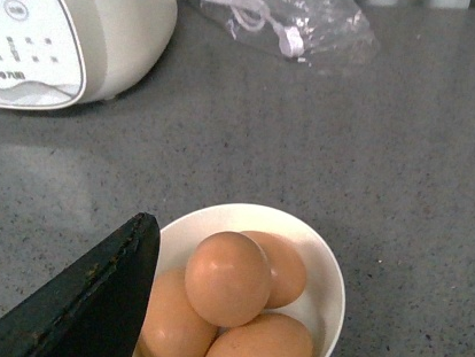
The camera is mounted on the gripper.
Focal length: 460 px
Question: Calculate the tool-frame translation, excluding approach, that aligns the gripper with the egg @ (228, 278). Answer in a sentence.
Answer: To center the egg @ (228, 278) on the tool axis, the gripper moves 4.0 centimeters left and 9.4 centimeters down.

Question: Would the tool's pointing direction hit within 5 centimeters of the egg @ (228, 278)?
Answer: No

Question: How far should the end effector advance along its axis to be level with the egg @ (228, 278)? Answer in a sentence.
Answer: The along-axis distance from the fingertips to the egg @ (228, 278) works out to 6.8 centimeters.

